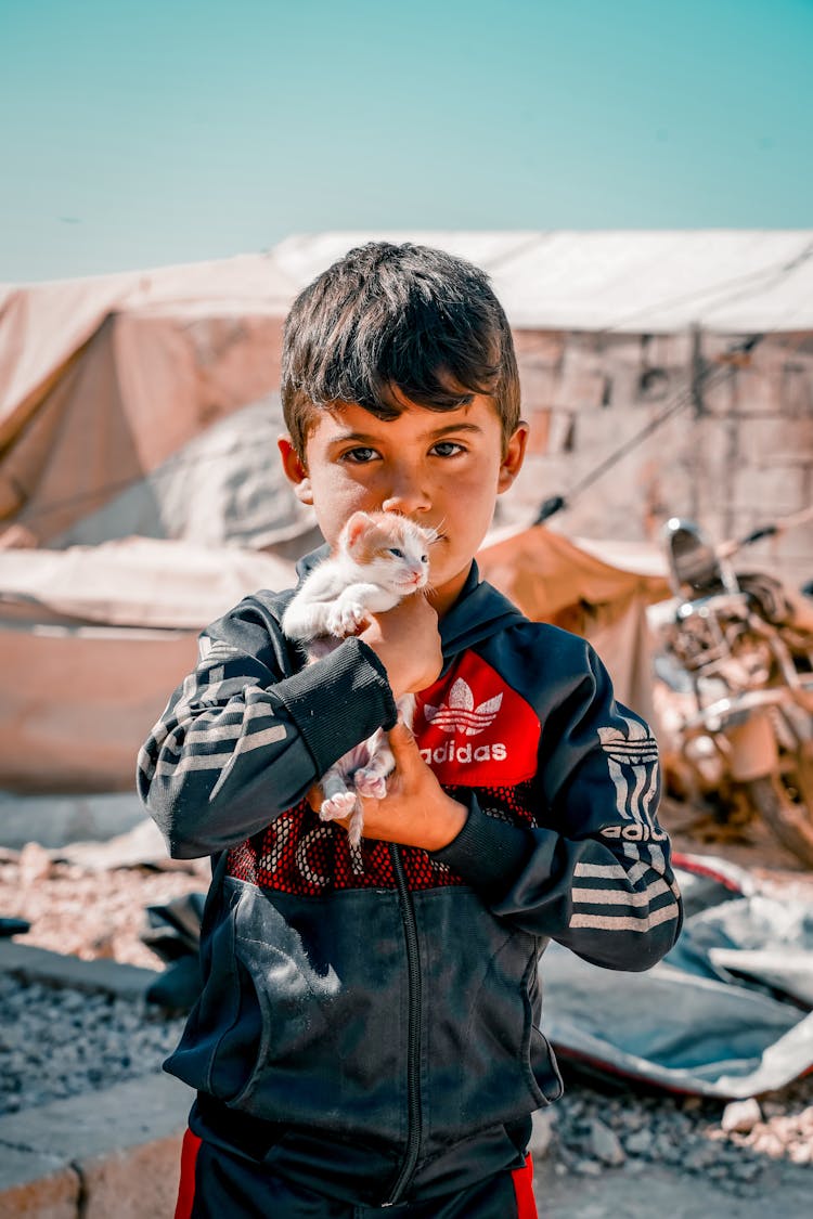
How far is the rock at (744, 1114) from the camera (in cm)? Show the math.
Endpoints: (721, 1116), (762, 1116)
True size: about 11.4 cm
Size in the image = 762 - 721 = 41 px
Focal length: about 1150 px
Depth = focal length * true size / size in the image = 1150 * 11.4 / 41 = 319.8 cm
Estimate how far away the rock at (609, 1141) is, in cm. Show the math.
Endpoints: (593, 1119), (614, 1167)
True size: about 14.3 cm
Size in the image = sqrt((614 - 593)^2 + (1167 - 1119)^2) = 52 px
Depth = focal length * true size / size in the image = 1150 * 14.3 / 52 = 316.2 cm
